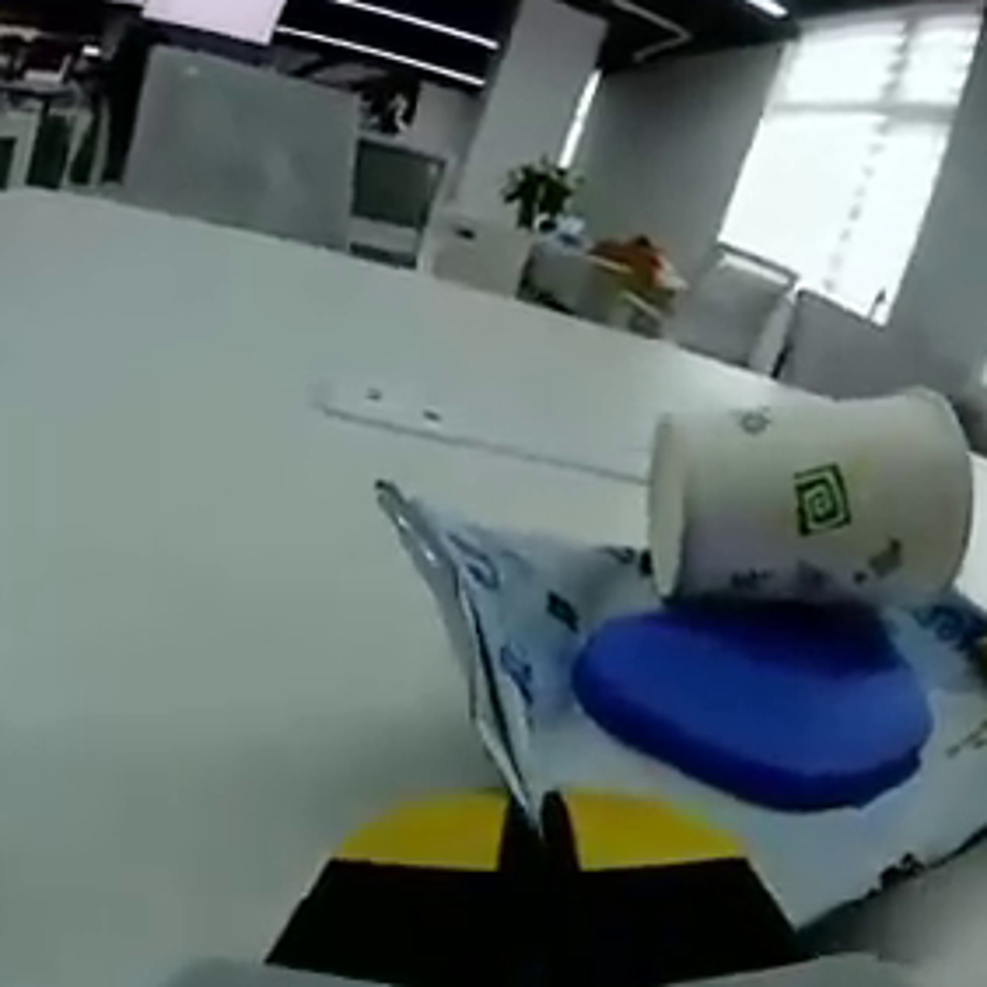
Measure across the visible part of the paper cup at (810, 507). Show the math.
True size: about 5.8 cm
Opposite edges: (810, 400), (810, 600)
Size in pixels = 600 - 400 = 200 px
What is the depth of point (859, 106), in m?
3.484
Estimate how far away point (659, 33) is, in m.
5.321
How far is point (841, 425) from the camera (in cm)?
20.6
